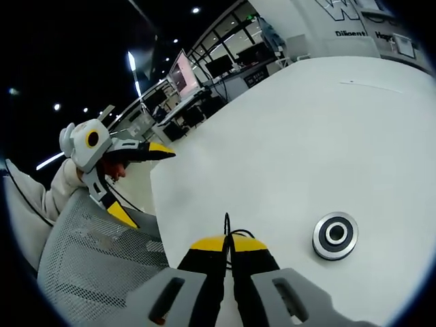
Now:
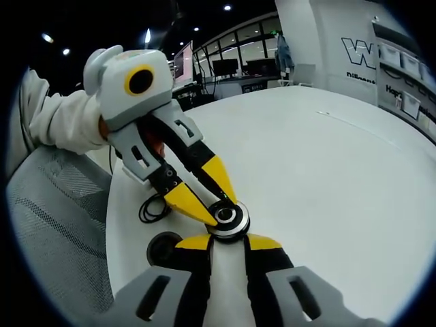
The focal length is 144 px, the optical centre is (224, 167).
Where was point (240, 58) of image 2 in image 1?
[229, 53]
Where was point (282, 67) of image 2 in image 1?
[274, 47]
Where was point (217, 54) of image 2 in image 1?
[205, 57]
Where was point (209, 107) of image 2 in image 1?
[229, 109]
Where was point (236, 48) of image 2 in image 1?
[221, 45]
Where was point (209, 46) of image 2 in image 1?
[195, 52]
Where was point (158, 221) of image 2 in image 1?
hidden
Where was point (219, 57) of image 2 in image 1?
[209, 59]
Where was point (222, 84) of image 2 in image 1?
[225, 82]
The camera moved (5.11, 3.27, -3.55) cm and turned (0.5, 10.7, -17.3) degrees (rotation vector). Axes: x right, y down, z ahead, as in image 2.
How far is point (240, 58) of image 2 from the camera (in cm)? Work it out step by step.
In image 1: (229, 53)
Lens distortion: too large to triangulate
Estimated depth: about 330.0 cm
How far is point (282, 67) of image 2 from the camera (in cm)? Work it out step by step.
In image 1: (274, 47)
Lens distortion: too large to triangulate
Estimated depth: about 182.1 cm
